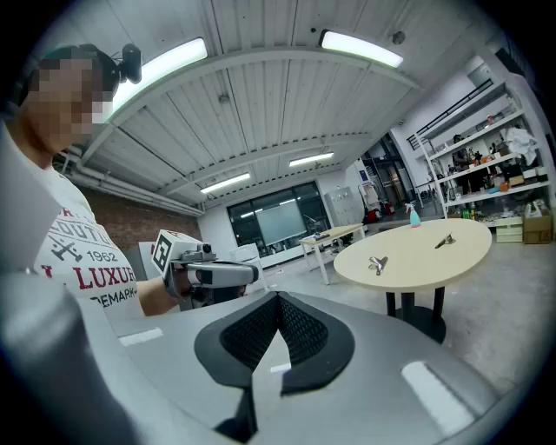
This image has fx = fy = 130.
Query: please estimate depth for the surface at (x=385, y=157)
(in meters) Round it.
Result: Roughly 4.81 meters.
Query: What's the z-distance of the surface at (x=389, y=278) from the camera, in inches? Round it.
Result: Roughly 16 inches.
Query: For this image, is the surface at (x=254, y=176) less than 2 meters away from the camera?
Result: No.
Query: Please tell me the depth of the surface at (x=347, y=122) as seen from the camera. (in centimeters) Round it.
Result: Roughly 227 centimeters.
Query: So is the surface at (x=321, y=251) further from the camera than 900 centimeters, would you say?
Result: No.
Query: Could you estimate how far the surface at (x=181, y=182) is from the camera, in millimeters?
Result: Roughly 2475 millimeters.
